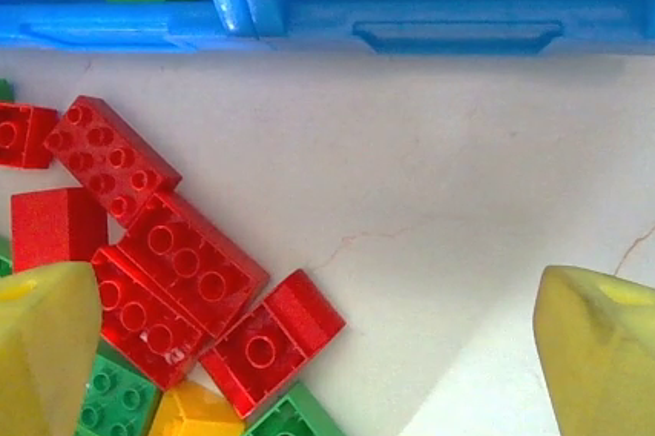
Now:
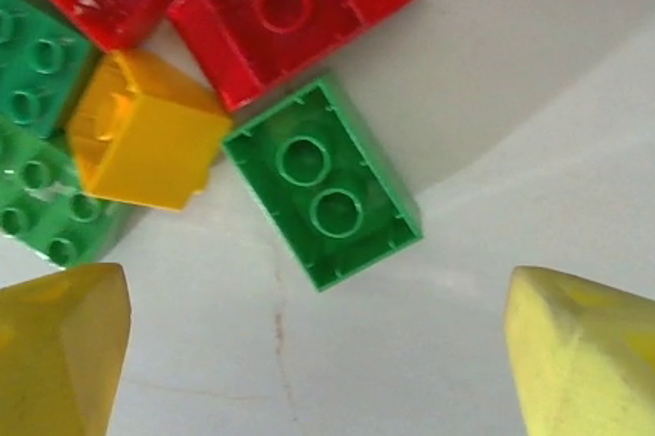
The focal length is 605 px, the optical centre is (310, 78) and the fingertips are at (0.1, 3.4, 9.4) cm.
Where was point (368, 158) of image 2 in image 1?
out of view
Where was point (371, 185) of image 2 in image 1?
out of view
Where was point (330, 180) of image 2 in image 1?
out of view
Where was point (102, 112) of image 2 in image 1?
[166, 430]
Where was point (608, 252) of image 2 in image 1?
out of view
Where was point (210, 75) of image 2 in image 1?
[227, 397]
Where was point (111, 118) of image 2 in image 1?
[171, 435]
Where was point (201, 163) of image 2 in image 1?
out of view
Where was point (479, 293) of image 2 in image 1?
out of view
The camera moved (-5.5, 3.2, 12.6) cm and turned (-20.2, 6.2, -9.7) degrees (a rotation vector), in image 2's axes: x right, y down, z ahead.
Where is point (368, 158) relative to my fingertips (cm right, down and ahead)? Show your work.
In image 1: out of view, so can't triangulate
Depth ≈ 14.9 cm
Right of the camera = (x − centre x) × depth ÷ focal length = (368 − 310) × 14.9 ÷ 605 = 1.4 cm
Down from the camera = (y − centre y) × depth ÷ focal length = (158 − 78) × 14.9 ÷ 605 = 2.0 cm
From the fingertips = (right, down, depth) − fingertips = (1.4, 2.0, 14.9) − (0.1, 3.4, 9.4) = (1.3, -1.4, 5.5) cm
Between the fingers? no
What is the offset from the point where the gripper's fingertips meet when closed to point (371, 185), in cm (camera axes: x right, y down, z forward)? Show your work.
In image 1: out of view, so can't triangulate
Depth ≈ 15.9 cm
Right of the camera = (x − centre x) × depth ÷ focal length = (371 − 310) × 15.9 ÷ 605 = 1.6 cm
Down from the camera = (y − centre y) × depth ÷ focal length = (185 − 78) × 15.9 ÷ 605 = 2.8 cm
From the fingertips = (right, down, depth) − fingertips = (1.6, 2.8, 15.9) − (0.1, 3.4, 9.4) = (1.5, -0.6, 6.5) cm
Between the fingers? no
